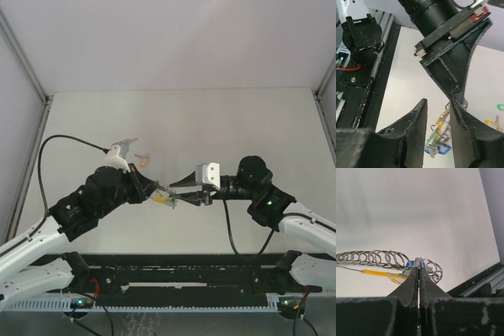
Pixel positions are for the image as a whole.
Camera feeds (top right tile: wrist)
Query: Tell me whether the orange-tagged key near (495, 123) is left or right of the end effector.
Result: Right
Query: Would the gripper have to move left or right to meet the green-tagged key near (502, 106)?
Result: Right
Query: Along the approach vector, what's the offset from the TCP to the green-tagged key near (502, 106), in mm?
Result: 190 mm
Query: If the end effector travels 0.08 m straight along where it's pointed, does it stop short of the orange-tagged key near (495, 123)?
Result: Yes
